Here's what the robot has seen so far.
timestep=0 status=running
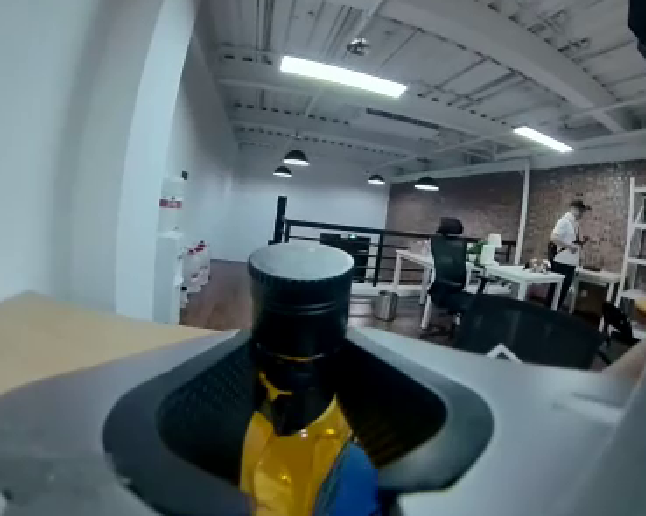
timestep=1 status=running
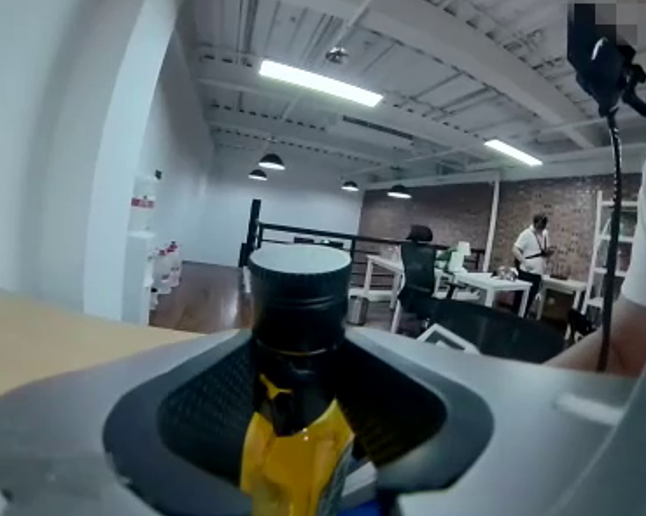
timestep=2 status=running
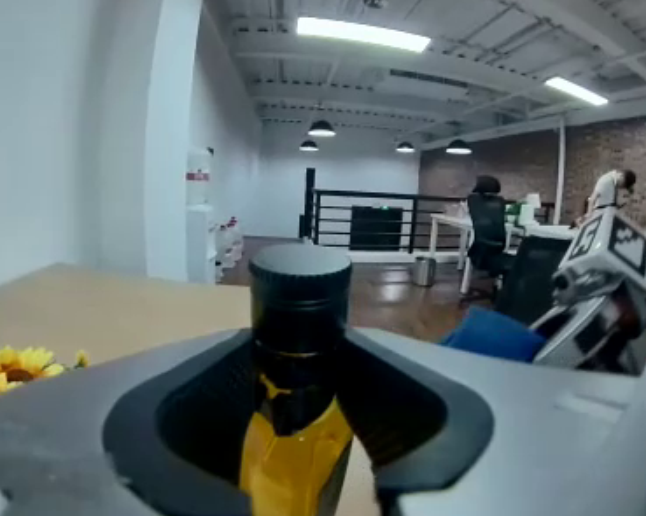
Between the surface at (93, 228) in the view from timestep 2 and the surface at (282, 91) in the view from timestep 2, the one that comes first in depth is the surface at (93, 228) in the view from timestep 2.
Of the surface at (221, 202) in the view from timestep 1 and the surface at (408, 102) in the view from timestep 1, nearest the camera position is the surface at (408, 102) in the view from timestep 1.
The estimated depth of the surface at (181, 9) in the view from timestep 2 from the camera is 0.87 meters.
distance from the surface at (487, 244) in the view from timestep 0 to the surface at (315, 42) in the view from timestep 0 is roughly 3.20 meters
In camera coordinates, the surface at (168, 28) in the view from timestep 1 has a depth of 1.07 meters.
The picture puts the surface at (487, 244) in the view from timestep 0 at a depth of 3.25 meters.
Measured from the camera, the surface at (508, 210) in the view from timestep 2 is 2.91 meters away.
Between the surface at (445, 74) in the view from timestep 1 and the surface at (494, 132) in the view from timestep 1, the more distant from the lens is the surface at (494, 132) in the view from timestep 1.
